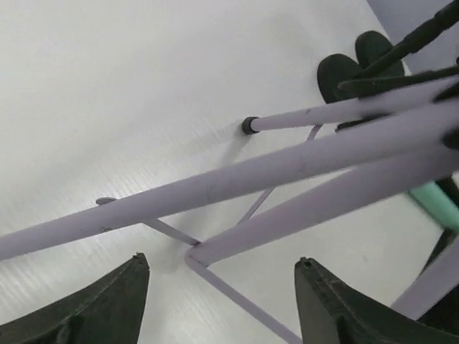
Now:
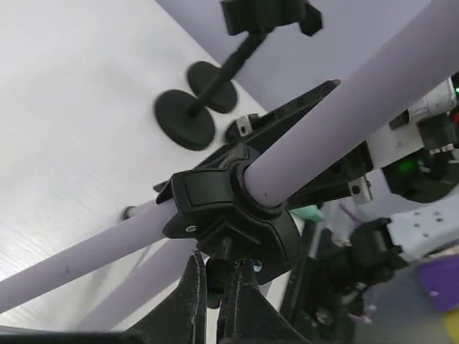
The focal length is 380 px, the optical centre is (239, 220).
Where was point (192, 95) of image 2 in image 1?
[359, 65]
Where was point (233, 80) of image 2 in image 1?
[403, 60]
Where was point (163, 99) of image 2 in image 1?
[329, 62]
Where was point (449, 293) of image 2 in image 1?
out of view
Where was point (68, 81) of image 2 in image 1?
[245, 23]
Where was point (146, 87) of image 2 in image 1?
[316, 46]
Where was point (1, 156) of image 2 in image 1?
[173, 80]
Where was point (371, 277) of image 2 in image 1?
out of view
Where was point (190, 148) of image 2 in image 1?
hidden
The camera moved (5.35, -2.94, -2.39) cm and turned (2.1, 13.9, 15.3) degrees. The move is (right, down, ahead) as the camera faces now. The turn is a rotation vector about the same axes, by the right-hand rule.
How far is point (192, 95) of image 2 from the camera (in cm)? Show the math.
Match in image 1: (359, 65)
Lens distortion: small
Corrected for the turn = (359, 65) rotated by (-2.1, -13.9, -15.3) degrees = (223, 73)
Shift in x = 223 - 192 = 31 px
Pixels from centre = 223 - 239 = -16 px
Depth = (focal length · move right - pixels from centre · move ahead) / shift = (380 · 5.35 - (-16) · (-2.39)) / 31 = (2033 - 38.24) / 31 = 1994.76 / 31 = 64.3 cm
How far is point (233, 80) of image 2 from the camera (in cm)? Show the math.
Match in image 1: (403, 60)
Lens distortion: small
Corrected for the turn = (403, 60) rotated by (-2.1, -13.9, -15.3) degrees = (260, 62)
Shift in x = 260 - 233 = 27 px
Pixels from centre = 260 - 239 = 21 px
Depth = (focal length · move right - pixels from centre · move ahead) / shift = (380 · 5.35 - 21 · (-2.39)) / 27 = (2033 - (-50.19)) / 27 = 2083.19 / 27 = 77.2 cm
